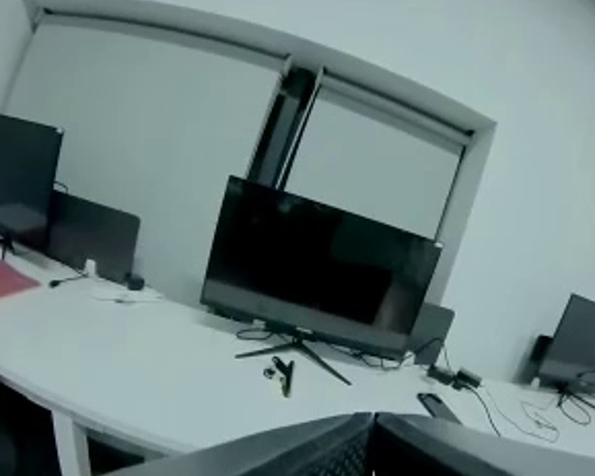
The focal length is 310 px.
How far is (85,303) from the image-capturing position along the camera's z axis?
2.837ft

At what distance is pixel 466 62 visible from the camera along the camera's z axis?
3.458 feet

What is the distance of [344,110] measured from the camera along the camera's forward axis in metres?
1.27

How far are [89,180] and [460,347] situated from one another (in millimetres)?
1696

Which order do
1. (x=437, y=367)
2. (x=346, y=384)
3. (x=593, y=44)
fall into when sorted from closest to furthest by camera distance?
(x=346, y=384) → (x=437, y=367) → (x=593, y=44)

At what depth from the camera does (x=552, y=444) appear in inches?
24.15

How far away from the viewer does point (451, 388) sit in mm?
897

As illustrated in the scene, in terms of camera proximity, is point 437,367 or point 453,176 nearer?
point 437,367

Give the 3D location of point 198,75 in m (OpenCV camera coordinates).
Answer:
(-0.418, -0.658, 1.225)

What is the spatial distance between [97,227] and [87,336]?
48.6cm

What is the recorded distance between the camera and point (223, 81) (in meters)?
1.23

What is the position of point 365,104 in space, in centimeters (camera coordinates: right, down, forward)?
(27.0, -57.5, 126.0)

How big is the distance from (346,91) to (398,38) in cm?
29.9

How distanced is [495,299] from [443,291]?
25.5cm

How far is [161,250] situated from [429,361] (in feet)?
3.73

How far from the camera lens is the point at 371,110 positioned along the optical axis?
1261mm

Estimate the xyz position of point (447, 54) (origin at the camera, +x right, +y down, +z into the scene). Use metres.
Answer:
(0.557, -0.746, 1.052)

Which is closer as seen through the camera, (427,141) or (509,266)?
(509,266)

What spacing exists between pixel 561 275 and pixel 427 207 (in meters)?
0.74

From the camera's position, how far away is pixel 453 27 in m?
1.05

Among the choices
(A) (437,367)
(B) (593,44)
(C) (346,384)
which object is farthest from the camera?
(B) (593,44)

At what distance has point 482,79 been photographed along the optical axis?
1058 mm
